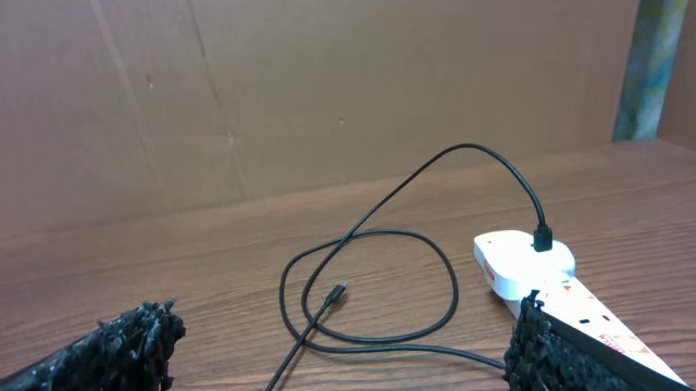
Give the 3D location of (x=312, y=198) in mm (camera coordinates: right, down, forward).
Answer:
(-54, 7, 601)

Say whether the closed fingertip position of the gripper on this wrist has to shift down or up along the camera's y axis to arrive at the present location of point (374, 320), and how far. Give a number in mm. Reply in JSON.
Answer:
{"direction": "down", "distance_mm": 86}

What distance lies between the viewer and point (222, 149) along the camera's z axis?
605mm

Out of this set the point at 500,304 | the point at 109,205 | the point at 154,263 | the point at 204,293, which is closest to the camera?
the point at 500,304

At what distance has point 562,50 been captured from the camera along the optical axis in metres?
0.55

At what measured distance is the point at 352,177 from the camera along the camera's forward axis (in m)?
0.63

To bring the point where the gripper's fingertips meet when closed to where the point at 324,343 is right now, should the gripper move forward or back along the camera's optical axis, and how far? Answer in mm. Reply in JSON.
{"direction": "forward", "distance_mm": 225}

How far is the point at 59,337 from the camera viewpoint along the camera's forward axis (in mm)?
386

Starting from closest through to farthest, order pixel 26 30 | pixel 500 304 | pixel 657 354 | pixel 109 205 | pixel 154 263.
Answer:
pixel 657 354 → pixel 500 304 → pixel 154 263 → pixel 26 30 → pixel 109 205

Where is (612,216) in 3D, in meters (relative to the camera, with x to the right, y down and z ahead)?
(0.323, 0.027, 0.421)

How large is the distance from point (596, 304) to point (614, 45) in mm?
478

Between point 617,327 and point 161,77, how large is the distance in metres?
0.64

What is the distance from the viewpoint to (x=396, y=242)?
1.461ft

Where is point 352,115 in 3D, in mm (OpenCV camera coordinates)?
(14, -130, 587)

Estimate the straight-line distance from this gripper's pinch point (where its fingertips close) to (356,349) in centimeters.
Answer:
23.3

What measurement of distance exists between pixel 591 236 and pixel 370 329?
0.28m

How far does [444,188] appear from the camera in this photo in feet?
1.83

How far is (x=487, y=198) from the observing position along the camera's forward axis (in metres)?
0.51

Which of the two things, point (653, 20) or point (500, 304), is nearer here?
point (500, 304)

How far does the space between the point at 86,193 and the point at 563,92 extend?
848mm

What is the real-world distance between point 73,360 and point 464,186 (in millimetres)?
546

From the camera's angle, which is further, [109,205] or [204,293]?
[109,205]

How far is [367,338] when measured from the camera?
1.042ft

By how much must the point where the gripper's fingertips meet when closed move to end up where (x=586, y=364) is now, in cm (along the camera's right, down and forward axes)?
(4.7, -0.2, -2.8)

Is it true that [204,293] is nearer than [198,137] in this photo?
Yes

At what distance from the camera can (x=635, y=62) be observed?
564 mm

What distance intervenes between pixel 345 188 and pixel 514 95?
32.2cm
